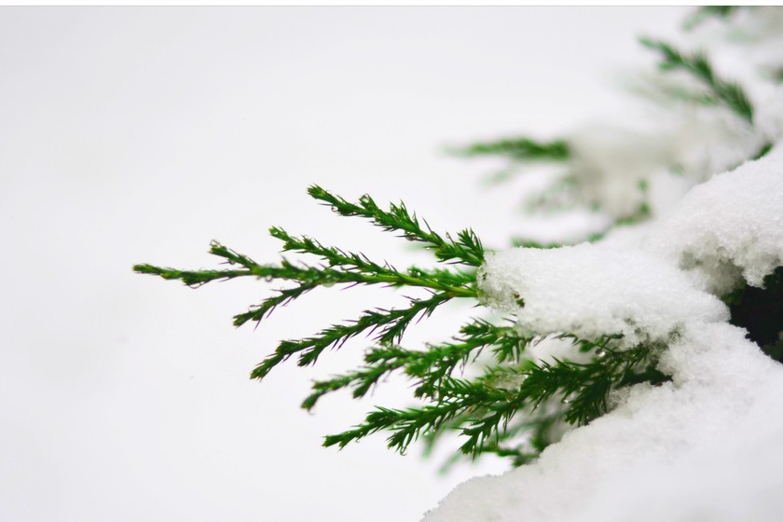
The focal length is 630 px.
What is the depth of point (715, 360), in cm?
20.1
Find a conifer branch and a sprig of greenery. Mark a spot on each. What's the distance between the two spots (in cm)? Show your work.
Conifer branch: at (505, 403), depth ≈ 21.0 cm
Sprig of greenery: at (346, 275), depth ≈ 19.5 cm
Offset across the image ≈ 6.7 cm
Depth offset = 21.0 − 19.5 = 1.5 cm
Total distance = √(offset across the image² + depth offset²) = √(6.7² + 1.5²) = 6.9 cm
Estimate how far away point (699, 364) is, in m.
0.202
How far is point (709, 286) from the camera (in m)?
0.220
